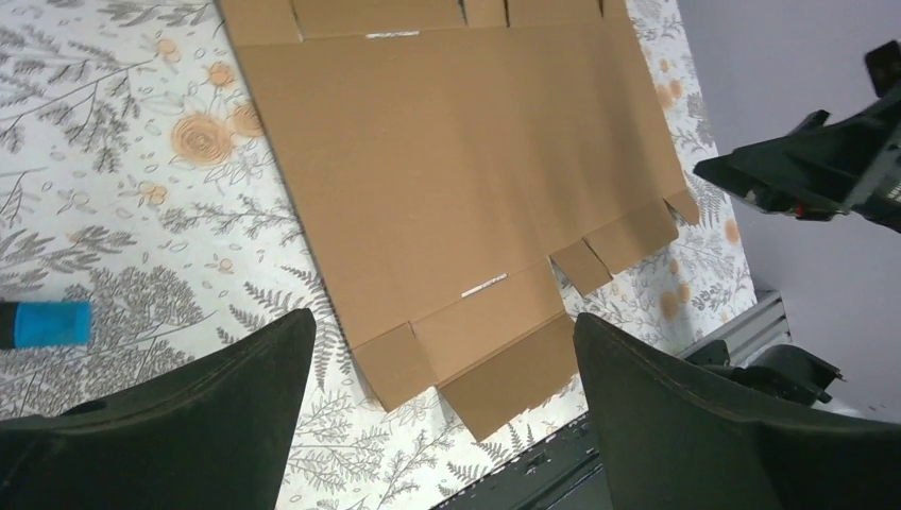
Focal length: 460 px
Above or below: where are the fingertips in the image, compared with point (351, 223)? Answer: In the image, the fingertips are below point (351, 223).
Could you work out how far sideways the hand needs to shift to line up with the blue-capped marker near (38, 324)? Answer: About 24 centimetres left, I think.
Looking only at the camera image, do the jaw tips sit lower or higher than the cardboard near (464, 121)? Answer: The jaw tips are lower in the camera image.
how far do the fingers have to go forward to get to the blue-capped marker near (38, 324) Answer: Roughly 6 centimetres.
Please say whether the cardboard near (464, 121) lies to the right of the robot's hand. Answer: yes
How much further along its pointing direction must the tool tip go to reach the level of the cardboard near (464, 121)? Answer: 32 centimetres from the fingertips.
